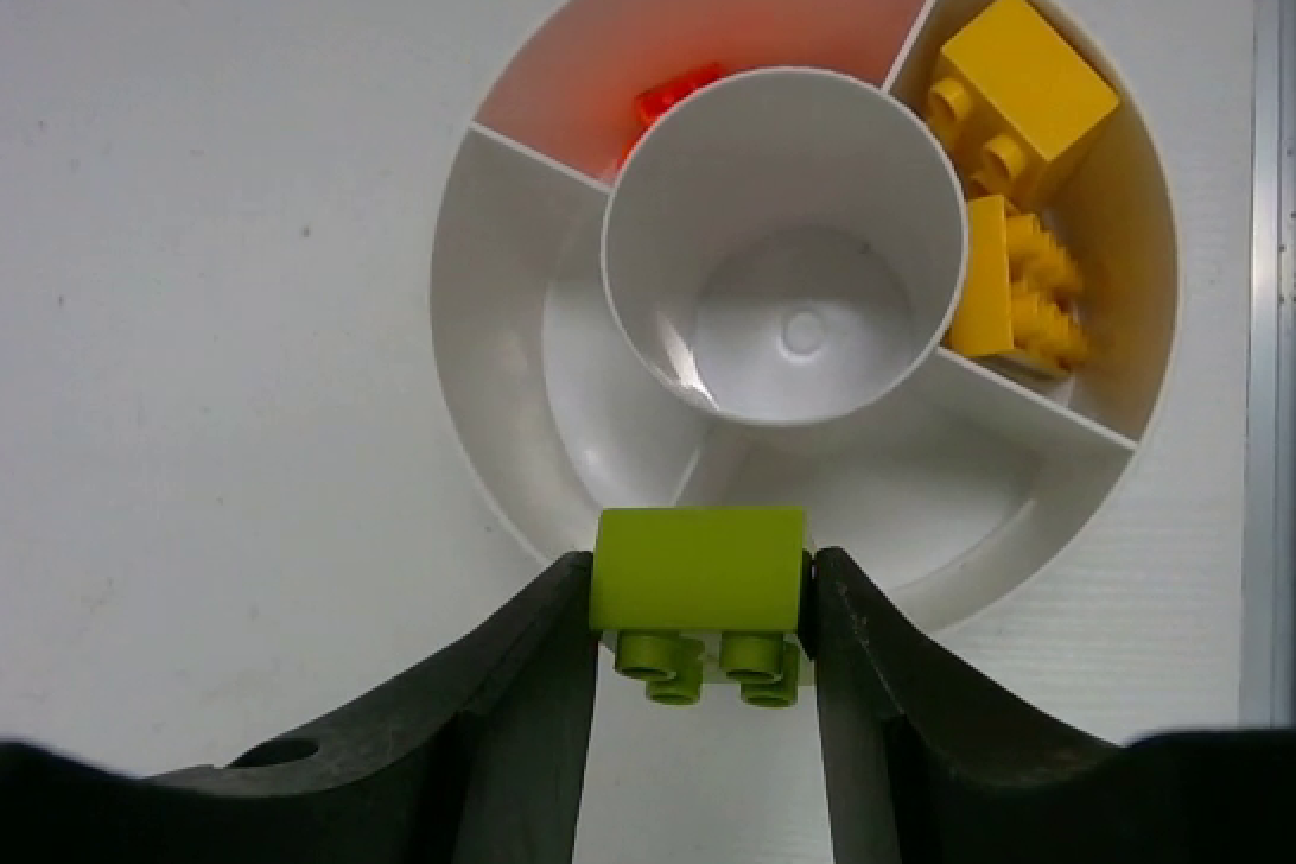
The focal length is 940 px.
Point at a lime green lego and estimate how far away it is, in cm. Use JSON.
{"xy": [675, 568], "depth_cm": 13.4}
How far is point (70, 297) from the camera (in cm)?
30.2
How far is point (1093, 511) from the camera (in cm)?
17.2
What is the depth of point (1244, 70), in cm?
26.5
